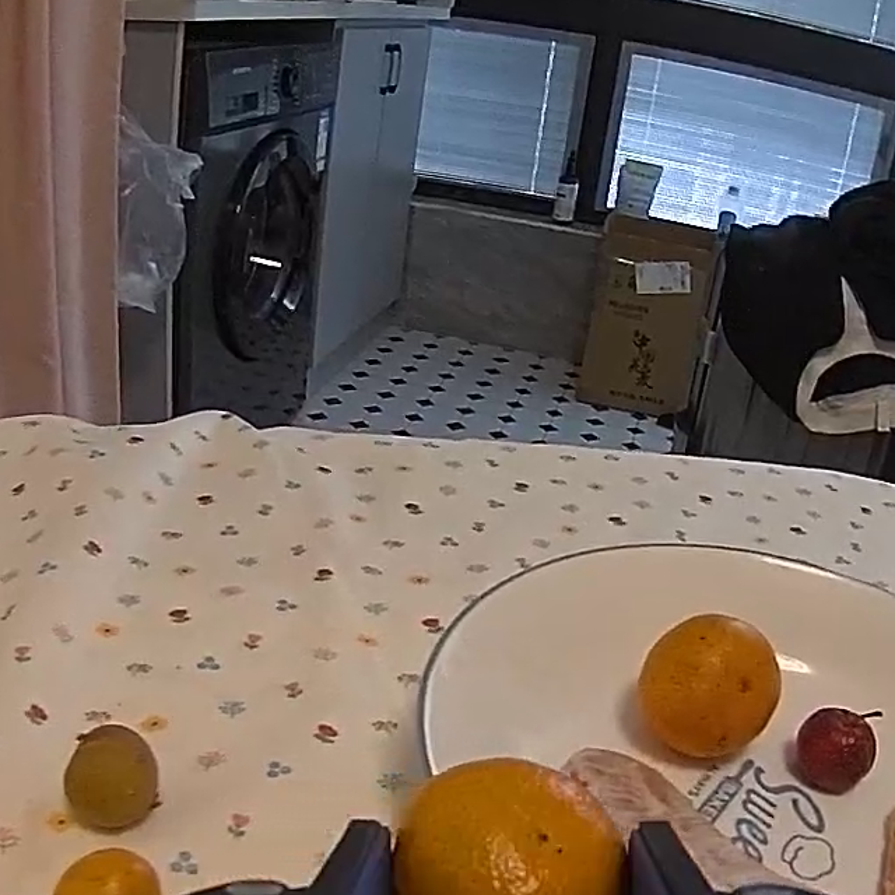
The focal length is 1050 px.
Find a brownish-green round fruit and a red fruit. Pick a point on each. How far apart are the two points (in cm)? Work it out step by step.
Brownish-green round fruit: at (109, 772), depth ≈ 25.0 cm
Red fruit: at (832, 753), depth ≈ 29.9 cm
Offset across the image ≈ 19.8 cm
Depth offset = 29.9 - 25.0 = 4.9 cm
Straight-line distance = √(offset across the image² + depth offset²) = √(19.8² + 4.9²) = 20.4 cm
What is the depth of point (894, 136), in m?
2.388
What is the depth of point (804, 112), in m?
2.420
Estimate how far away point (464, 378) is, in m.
2.533
